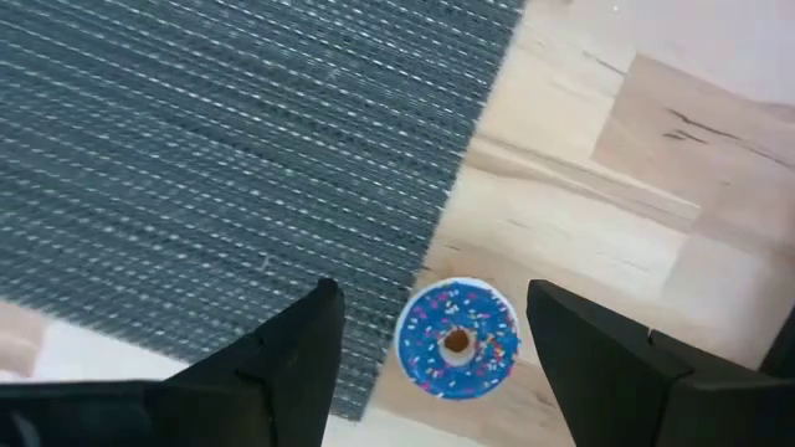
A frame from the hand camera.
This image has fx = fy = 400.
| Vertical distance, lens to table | 0.16 m. |
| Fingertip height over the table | 0.06 m. |
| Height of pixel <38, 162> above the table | 0.00 m. |
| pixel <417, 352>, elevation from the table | 0.02 m. |
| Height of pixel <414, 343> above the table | 0.02 m. |
